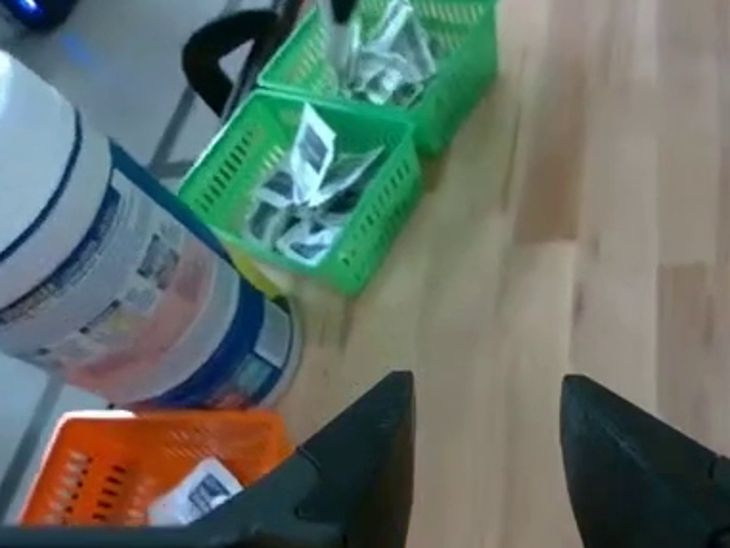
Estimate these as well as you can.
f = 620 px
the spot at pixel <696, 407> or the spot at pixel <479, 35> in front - The spot at pixel <696, 407>
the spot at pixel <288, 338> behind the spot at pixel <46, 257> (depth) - 0.122 m
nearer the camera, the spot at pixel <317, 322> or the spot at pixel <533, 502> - The spot at pixel <533, 502>
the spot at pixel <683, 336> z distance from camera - 0.288 m
